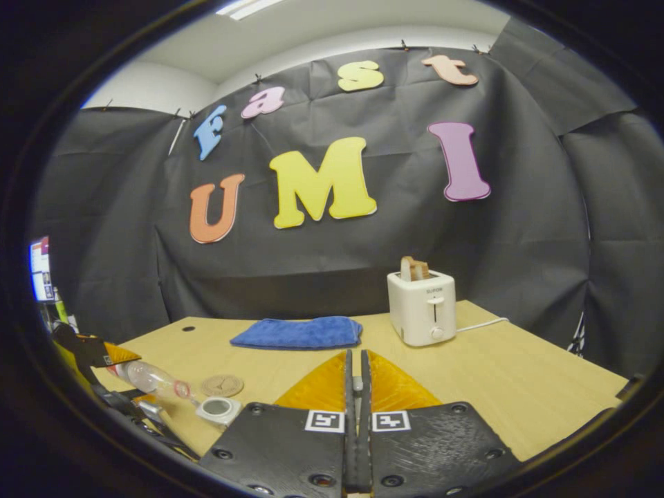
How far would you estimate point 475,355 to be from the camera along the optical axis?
34.3cm

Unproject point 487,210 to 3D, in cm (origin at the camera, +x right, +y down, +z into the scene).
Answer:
(49.3, -15.6, 60.4)

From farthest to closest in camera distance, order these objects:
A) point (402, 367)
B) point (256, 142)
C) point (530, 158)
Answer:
point (256, 142)
point (530, 158)
point (402, 367)

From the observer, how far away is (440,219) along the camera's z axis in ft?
2.13

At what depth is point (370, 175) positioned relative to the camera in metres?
0.72

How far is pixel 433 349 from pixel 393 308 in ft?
0.59

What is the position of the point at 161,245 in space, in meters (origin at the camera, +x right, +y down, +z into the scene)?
(-0.986, -0.052, 1.039)

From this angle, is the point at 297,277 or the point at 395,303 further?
the point at 297,277

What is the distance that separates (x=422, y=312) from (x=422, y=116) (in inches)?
30.01

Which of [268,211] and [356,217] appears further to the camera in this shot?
[268,211]

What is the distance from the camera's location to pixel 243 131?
3.047ft

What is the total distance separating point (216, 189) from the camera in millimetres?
945

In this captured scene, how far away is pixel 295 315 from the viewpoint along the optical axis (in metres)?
0.82

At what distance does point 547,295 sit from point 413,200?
62.5cm

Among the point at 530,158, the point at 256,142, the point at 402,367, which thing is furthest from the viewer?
the point at 256,142

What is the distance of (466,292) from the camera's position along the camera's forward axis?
663 millimetres

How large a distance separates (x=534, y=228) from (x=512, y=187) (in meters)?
0.17

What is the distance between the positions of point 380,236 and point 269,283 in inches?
17.69

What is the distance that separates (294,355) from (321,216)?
20.04 inches

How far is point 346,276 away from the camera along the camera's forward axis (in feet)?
2.45

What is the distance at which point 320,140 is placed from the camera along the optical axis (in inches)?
31.12

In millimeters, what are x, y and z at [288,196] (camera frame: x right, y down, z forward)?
(-161, -222, 818)
